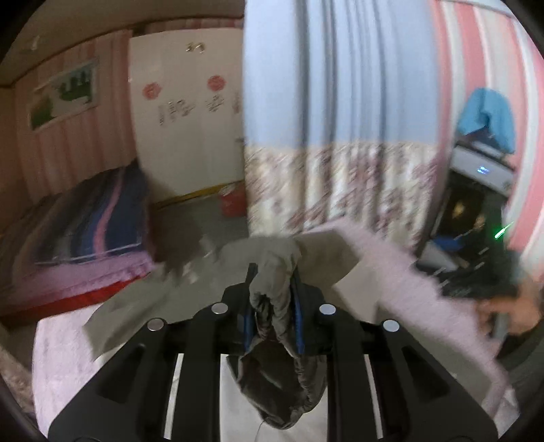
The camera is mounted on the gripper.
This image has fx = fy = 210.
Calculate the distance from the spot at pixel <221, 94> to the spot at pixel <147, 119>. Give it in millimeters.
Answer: 923 mm.
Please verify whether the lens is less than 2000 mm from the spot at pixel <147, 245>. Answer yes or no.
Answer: Yes.
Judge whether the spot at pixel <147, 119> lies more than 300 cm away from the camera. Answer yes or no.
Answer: No.
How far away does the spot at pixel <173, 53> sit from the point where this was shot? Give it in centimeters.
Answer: 163.8 cm.
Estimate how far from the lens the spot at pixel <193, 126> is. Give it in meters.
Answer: 2.177 m.
